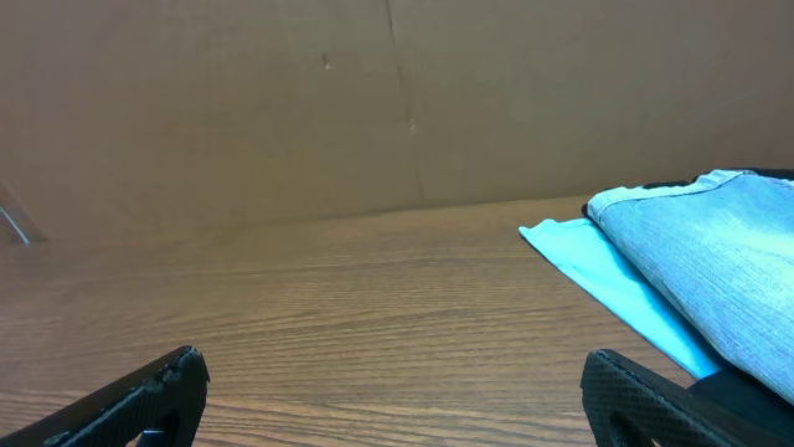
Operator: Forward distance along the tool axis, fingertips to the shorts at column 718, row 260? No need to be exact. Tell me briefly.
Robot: Approximately 20 cm.
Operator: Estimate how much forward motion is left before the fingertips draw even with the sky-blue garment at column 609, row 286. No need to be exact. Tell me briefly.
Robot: That'd be 26 cm.
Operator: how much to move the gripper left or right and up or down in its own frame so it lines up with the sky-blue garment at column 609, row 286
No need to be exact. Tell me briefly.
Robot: It's 21 cm right and 15 cm down.
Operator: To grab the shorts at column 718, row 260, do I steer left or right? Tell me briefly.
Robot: Looks like right.
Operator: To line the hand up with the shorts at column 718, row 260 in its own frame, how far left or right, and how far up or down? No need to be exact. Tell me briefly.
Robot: Move the gripper 25 cm right and 8 cm down.
